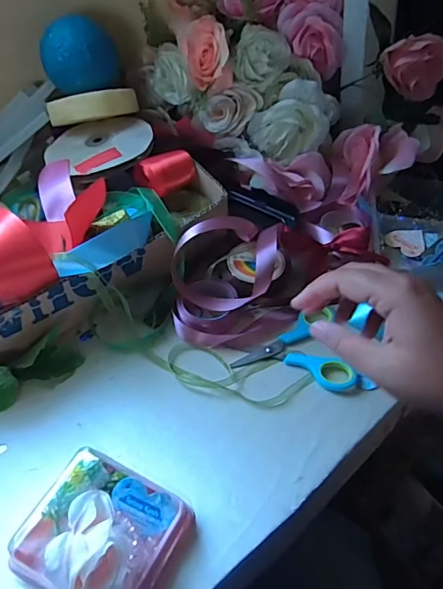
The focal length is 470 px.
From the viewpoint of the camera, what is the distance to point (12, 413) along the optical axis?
391 millimetres

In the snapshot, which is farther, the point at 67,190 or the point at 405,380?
the point at 67,190

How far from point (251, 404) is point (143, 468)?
0.101 m

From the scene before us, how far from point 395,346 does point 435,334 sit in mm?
24

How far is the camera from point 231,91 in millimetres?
534

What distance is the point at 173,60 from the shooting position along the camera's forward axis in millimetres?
541

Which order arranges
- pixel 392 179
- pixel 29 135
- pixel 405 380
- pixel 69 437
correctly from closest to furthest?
pixel 405 380
pixel 69 437
pixel 29 135
pixel 392 179

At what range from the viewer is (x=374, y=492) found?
0.617 meters

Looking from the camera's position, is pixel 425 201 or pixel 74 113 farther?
pixel 425 201

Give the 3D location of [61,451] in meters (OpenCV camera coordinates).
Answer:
(-0.125, 0.122, 0.372)

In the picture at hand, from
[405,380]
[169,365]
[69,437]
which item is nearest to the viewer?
[405,380]

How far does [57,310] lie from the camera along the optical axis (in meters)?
0.412

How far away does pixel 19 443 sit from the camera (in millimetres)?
376

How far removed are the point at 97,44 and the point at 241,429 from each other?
0.424m

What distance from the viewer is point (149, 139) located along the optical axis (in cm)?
49.9

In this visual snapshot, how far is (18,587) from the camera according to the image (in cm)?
31.0

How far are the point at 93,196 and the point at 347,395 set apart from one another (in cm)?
28.0

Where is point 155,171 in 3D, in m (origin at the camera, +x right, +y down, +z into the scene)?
(-0.066, -0.124, 0.467)

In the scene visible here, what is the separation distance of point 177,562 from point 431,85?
0.591 m

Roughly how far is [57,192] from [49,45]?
0.161m

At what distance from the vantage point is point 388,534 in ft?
1.954

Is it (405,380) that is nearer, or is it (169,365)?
(405,380)

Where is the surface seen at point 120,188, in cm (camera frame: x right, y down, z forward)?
(-10.9, -11.6, 50.7)
